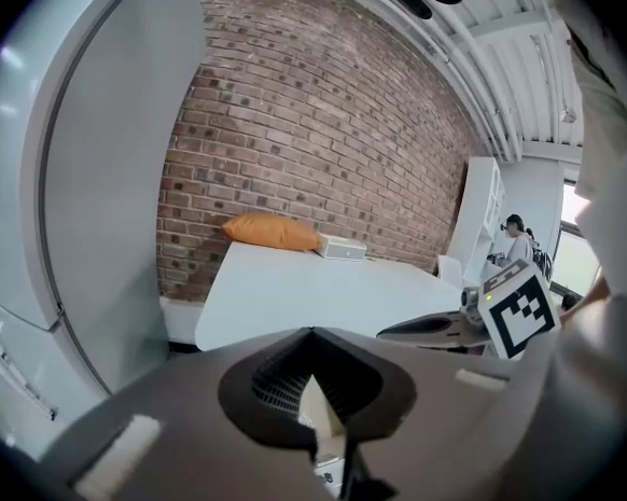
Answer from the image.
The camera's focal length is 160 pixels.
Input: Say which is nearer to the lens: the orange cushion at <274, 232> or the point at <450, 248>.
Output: The orange cushion at <274, 232>.
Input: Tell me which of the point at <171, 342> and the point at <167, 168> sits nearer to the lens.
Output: The point at <167, 168>.
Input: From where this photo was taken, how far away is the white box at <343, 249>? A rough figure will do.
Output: 723 mm.
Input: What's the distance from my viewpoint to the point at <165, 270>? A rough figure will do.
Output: 612 mm.
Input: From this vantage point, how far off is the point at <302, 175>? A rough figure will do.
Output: 720 mm.
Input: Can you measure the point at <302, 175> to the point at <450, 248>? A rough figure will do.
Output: 1563 mm.
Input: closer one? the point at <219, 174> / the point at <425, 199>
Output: The point at <219, 174>.
